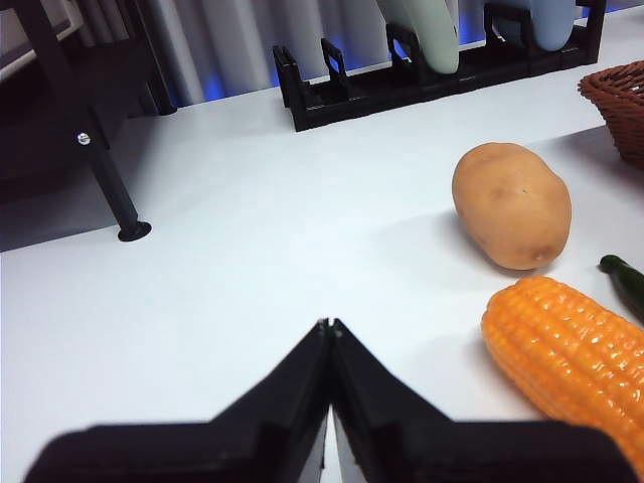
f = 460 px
From the camera's viewpoint, the farther of the corn seen at (570, 351) and the spot at (276, 78) is the spot at (276, 78).
From the lens, the spot at (89, 186) is about 51.3 centimetres away.
The straight-line distance between the corn seen at (570, 351) and the spot at (89, 186) is 50.3 centimetres.
